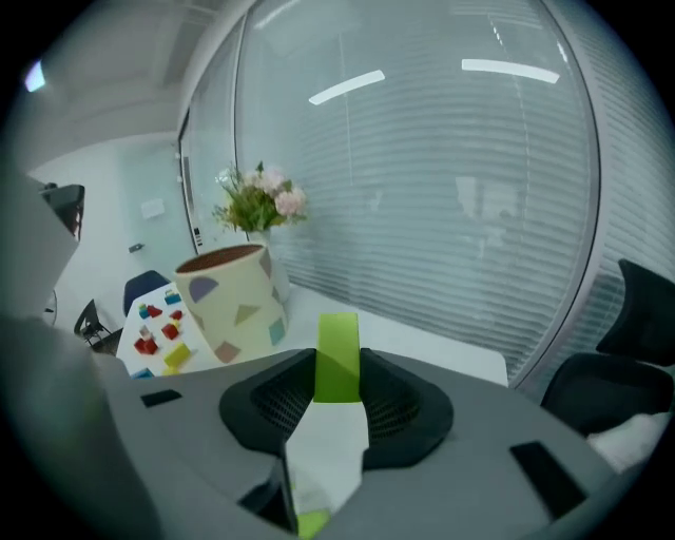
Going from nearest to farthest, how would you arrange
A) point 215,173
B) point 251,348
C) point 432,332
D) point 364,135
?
1. point 251,348
2. point 364,135
3. point 432,332
4. point 215,173

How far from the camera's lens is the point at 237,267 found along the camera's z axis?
0.204 m

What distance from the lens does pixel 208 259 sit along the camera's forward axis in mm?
296

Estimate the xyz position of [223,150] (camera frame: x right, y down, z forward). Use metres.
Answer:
(-0.597, -0.624, 0.604)

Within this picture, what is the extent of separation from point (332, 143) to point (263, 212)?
0.791 ft

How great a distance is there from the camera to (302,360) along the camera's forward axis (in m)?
0.089

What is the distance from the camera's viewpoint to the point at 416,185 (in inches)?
10.88

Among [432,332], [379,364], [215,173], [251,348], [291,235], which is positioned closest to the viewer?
[379,364]

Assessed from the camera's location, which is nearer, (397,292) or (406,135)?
(406,135)

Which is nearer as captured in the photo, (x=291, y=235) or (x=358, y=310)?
(x=358, y=310)

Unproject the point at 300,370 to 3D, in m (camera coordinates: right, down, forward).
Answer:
(-0.023, 0.060, 0.086)

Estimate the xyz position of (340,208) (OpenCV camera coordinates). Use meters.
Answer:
(0.005, -0.160, 0.396)

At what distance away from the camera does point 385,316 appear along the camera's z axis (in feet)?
1.395

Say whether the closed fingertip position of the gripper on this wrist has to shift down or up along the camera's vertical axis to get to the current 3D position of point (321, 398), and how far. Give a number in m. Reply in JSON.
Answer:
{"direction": "down", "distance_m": 0.038}

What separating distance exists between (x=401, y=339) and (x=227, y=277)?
32.2 cm

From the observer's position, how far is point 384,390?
7.3 cm

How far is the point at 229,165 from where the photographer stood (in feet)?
1.974

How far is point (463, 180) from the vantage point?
22.4cm

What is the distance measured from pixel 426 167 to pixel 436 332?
377 mm

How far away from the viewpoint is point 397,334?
304 millimetres

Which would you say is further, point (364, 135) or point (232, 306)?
point (364, 135)

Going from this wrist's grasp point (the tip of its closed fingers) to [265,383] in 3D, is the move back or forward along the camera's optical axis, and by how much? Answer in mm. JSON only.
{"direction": "back", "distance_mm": 48}

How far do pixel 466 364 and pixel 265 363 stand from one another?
32.3cm

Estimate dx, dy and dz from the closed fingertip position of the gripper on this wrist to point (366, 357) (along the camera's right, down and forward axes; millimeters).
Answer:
(26, 4, -10)

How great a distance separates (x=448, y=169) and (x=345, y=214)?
0.825 ft

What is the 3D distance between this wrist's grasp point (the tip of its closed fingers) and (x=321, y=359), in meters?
0.012

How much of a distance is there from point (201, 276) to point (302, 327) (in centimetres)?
22.7
